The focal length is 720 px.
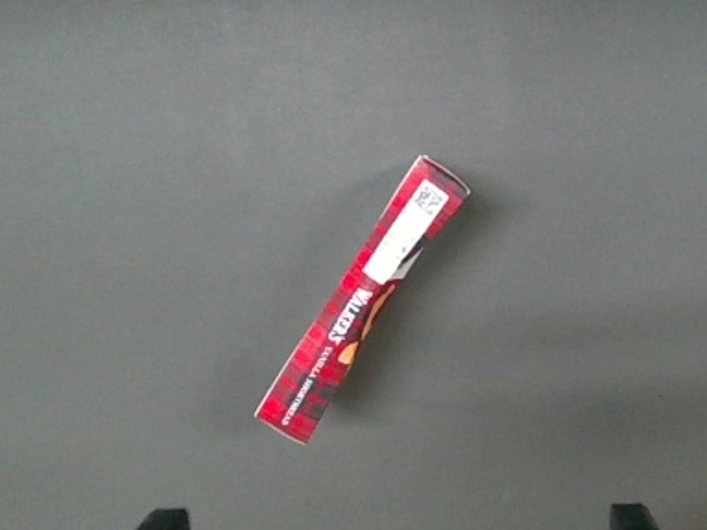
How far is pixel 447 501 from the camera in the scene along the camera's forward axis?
1.918 feet

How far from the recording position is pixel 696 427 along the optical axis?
551 mm

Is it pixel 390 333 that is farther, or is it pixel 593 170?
pixel 390 333

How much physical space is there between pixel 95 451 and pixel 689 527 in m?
0.50

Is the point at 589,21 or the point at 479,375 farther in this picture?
the point at 479,375

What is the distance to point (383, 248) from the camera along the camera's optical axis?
1.603 feet

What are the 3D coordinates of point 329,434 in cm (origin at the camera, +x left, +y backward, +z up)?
(1.8, -59.4, -14.0)

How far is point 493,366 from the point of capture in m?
0.56

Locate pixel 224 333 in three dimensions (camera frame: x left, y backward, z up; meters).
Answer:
(0.101, -0.587, -0.055)

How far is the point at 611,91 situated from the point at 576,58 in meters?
0.04

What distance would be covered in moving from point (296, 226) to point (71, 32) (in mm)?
220

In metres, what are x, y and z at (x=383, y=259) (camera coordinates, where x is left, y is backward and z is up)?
(-0.021, -0.490, 0.004)

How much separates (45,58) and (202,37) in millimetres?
120

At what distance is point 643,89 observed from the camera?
0.52m

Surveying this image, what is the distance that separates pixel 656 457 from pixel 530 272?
18.8cm

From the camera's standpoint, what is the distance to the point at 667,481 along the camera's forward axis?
0.56 metres

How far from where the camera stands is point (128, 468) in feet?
2.01

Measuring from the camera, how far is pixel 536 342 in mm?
558

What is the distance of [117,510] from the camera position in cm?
62.9

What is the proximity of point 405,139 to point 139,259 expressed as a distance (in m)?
0.23
